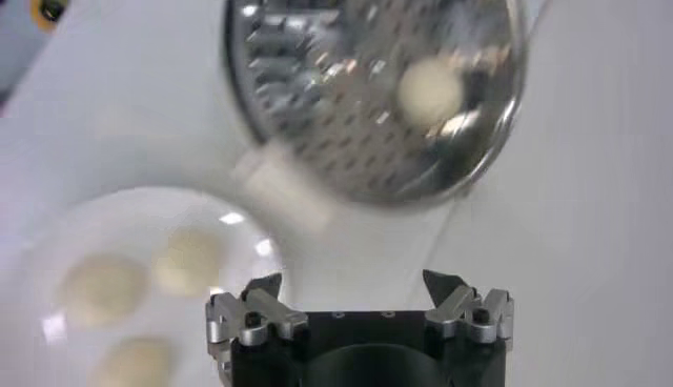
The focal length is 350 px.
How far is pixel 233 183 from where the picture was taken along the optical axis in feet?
1.499

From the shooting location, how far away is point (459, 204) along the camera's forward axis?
0.607 m

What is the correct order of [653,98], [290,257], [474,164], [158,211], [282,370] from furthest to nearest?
[653,98]
[290,257]
[158,211]
[474,164]
[282,370]

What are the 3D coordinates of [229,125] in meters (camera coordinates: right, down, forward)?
(-0.142, -0.096, 0.449)

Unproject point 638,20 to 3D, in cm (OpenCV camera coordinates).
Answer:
(52.7, -31.5, 60.5)

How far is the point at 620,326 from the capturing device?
58.6 cm

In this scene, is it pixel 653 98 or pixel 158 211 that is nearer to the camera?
pixel 158 211

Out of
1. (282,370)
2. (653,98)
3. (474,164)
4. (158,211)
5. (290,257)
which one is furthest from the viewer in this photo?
(653,98)

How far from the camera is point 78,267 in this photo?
0.389 meters

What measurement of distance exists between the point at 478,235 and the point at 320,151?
1.251 ft

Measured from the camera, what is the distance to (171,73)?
16.39 inches

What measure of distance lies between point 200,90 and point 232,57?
0.498 feet

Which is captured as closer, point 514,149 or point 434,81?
point 434,81

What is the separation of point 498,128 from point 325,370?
0.316m

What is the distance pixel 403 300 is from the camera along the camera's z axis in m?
0.585

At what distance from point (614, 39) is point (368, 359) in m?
0.754

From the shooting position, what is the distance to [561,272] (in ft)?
1.950

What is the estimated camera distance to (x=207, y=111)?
43.6 centimetres

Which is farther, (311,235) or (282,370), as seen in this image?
(311,235)

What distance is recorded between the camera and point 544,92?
597 mm

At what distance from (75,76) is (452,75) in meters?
0.420

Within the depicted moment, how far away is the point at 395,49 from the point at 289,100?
0.441 ft

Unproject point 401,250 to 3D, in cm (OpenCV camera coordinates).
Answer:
(10.3, 8.4, 57.4)
